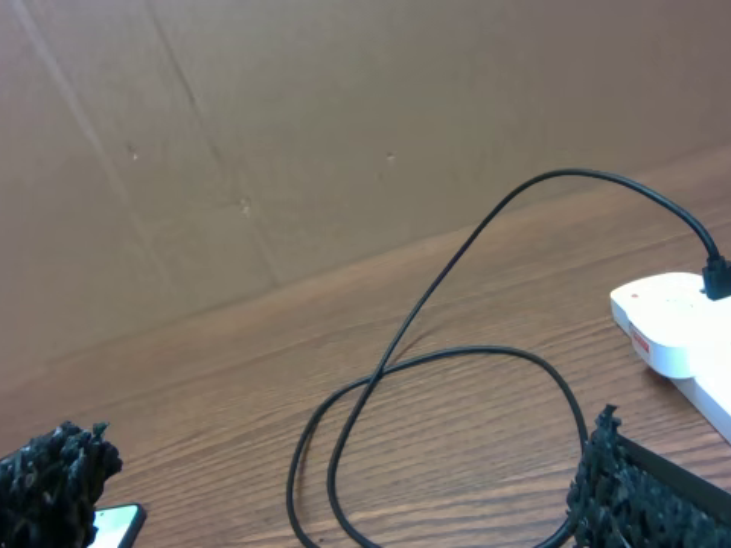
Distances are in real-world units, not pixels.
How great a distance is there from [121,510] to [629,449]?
1.301 ft

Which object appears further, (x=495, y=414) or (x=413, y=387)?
(x=413, y=387)

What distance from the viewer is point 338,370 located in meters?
0.448

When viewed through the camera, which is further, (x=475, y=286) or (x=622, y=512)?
(x=475, y=286)

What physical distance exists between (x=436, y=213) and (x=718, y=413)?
0.394 metres

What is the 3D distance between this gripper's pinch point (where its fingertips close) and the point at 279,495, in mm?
281

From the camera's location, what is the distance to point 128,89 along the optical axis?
1.828ft

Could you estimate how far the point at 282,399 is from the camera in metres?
0.437

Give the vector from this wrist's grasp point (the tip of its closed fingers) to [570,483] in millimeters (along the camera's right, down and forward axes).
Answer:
(119, 83, 185)

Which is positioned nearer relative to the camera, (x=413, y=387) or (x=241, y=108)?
(x=413, y=387)

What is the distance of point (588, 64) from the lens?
1.806 feet

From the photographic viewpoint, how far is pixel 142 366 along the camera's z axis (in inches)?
23.36

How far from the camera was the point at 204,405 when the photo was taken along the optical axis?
1.547 ft

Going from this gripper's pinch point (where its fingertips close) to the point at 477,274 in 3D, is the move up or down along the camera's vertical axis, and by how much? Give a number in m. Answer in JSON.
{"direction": "up", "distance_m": 0.034}

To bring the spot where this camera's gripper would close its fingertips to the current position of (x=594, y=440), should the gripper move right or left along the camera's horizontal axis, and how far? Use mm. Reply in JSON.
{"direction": "right", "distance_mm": 47}

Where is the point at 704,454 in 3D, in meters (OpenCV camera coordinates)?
(0.181, 0.096, 0.270)

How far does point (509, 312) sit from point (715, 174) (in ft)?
0.951

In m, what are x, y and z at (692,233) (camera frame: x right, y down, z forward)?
(0.288, -0.036, 0.446)

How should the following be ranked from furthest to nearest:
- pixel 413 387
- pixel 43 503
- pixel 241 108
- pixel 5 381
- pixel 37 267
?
pixel 5 381
pixel 37 267
pixel 241 108
pixel 413 387
pixel 43 503

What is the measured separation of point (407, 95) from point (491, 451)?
401 millimetres

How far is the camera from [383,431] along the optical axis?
36.3 centimetres

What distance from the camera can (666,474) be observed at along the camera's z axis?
0.075m

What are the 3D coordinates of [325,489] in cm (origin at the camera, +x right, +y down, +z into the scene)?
(-2.7, 14.6, 33.3)

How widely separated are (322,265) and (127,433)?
0.301m

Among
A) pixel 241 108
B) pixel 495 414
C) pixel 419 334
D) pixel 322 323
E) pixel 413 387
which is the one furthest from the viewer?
pixel 241 108

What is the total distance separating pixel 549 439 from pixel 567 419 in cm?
2.0

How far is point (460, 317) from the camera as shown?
17.97 inches
